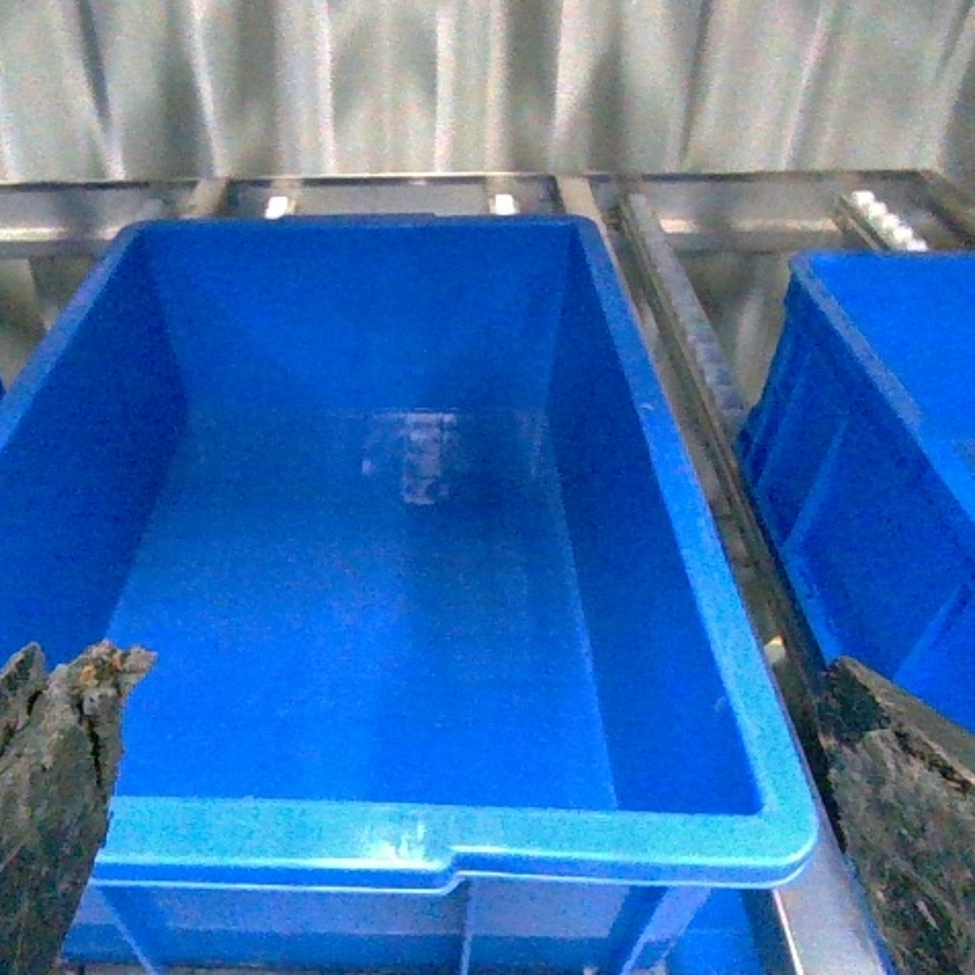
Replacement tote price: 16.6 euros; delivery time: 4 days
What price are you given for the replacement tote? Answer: 16.6 euros
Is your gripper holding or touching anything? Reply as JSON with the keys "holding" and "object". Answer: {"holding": false, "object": null}
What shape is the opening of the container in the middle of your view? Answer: It is roughly rectangular.
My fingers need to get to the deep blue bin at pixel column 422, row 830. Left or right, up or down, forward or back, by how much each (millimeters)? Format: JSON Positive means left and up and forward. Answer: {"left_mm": 2, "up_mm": -141, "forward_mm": 85}
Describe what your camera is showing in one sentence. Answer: An empty blue plastic bin sits on a metal rack with rollers, with another blue bin to its right, a pale folded curtain or sheet behind, and two dark, worn gripper fingers at the lower edges.
